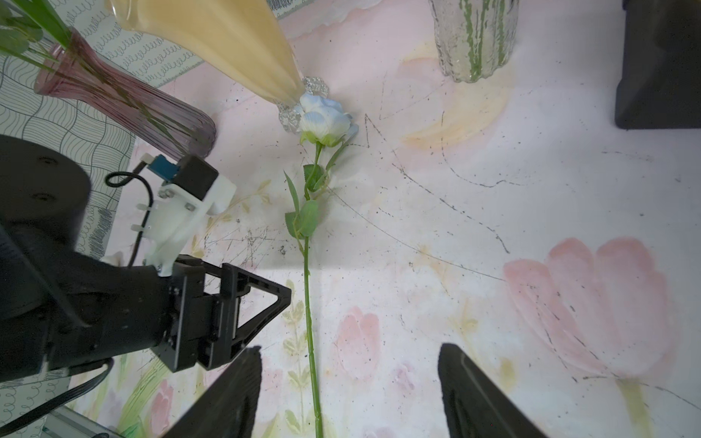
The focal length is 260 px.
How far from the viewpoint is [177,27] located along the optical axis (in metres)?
0.224

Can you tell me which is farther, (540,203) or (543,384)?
(540,203)

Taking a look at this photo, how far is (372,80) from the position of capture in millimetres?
362

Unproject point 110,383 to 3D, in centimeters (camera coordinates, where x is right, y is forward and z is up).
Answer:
(-43.5, 46.1, -27.9)

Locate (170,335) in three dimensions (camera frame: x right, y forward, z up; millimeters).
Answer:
(-132, 187, -80)

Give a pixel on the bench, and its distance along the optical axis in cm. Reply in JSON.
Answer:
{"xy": [517, 180], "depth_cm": 25.2}

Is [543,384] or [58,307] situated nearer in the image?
[58,307]

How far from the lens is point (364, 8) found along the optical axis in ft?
1.330

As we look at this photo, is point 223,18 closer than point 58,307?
No

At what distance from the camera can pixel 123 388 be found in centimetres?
44.2

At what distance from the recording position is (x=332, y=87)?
15.52 inches

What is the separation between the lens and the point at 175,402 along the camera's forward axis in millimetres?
380

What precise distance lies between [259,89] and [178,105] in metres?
0.226

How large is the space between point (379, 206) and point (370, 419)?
20.9 centimetres

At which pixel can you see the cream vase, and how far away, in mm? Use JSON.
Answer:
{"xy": [223, 38], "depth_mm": 250}

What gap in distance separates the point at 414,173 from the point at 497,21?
14.9cm

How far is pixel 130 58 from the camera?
2.092 ft

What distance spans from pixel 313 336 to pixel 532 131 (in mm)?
315

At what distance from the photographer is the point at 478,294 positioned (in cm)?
24.5
